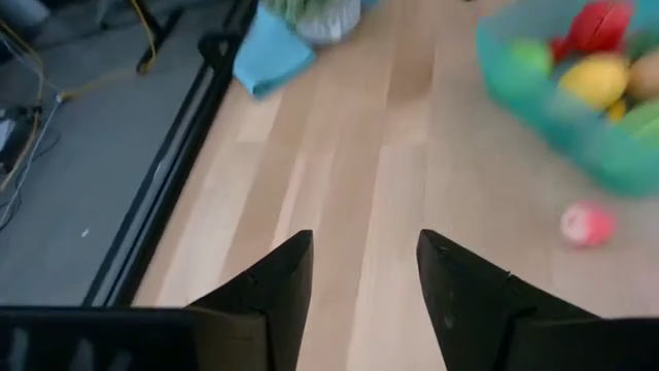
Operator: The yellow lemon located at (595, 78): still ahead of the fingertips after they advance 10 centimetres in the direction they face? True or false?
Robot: True
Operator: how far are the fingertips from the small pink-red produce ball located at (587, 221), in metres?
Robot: Roughly 0.197 metres
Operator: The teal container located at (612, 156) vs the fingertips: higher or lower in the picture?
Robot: Higher
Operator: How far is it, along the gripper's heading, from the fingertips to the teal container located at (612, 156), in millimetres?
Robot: Roughly 124 millimetres
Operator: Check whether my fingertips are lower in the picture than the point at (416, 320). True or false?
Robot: False
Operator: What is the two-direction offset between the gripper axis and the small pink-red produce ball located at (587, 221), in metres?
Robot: Right 0.161 metres, then down 0.041 metres
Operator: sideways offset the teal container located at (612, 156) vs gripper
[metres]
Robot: Right 0.181 metres
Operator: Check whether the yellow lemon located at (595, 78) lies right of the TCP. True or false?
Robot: True
